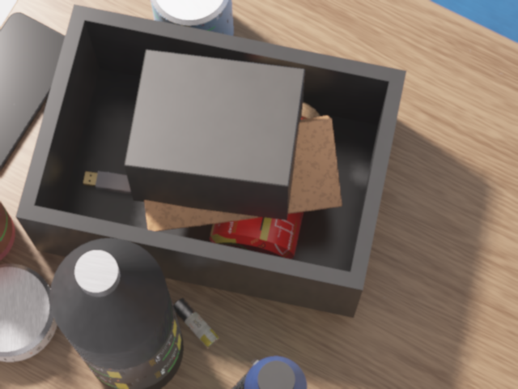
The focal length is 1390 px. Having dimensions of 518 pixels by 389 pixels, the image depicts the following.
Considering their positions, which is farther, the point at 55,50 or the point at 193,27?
the point at 55,50

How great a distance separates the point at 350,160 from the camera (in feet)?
4.305

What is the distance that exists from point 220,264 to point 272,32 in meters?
0.280

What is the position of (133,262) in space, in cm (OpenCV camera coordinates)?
(-9.2, 5.0, 101.8)

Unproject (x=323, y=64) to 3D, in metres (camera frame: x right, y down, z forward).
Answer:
(0.056, -0.114, 1.214)

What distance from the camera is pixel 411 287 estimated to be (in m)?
1.281

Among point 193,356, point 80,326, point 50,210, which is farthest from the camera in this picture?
point 193,356

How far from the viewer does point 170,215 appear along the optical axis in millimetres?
1210

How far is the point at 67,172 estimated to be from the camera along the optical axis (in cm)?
129.0

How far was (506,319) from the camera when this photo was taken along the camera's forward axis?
1272 millimetres

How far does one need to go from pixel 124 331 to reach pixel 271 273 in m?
0.193

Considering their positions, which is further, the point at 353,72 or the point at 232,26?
the point at 232,26

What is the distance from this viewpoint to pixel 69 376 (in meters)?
1.259

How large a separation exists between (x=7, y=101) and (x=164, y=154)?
25.1 cm

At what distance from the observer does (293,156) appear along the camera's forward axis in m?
1.157

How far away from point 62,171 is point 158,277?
26.6cm

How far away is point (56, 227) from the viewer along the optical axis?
1.181 m

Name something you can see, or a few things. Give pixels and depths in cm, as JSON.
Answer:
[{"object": "battery", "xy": [195, 322], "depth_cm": 125.8}, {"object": "box", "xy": [215, 134], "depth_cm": 114.7}]
